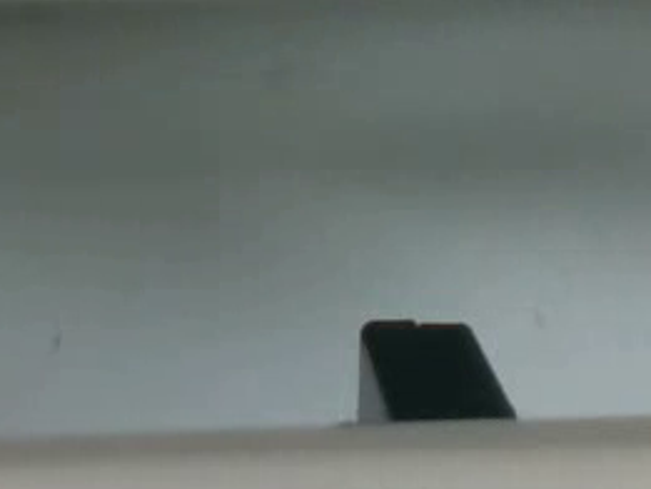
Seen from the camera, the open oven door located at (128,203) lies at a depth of 37.9cm.
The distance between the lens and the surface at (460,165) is 39.3cm.
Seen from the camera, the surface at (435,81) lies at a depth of 40.4cm.
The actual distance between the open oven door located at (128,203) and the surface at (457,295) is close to 8.5cm.
